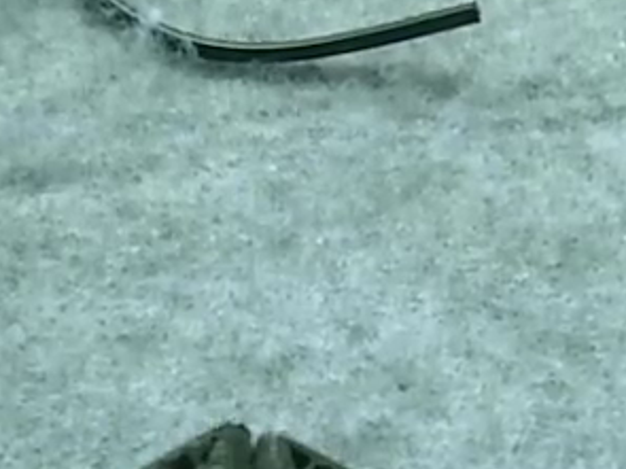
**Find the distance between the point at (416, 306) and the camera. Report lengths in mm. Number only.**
159

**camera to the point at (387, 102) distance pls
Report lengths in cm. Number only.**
17.5

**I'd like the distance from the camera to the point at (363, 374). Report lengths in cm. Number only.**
15.4

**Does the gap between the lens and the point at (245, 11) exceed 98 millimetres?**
yes

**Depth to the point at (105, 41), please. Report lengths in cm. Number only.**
18.2

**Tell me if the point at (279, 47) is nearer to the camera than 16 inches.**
yes

